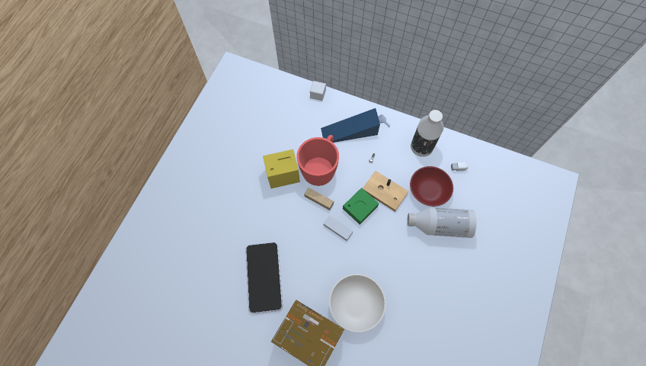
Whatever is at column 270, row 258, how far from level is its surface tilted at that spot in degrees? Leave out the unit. 0
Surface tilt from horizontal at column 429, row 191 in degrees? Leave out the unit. 0
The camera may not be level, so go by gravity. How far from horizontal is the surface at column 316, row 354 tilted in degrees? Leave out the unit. 0
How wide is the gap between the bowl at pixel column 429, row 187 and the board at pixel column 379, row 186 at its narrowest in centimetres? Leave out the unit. 0.9
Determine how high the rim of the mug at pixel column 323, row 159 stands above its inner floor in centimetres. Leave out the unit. 8.3
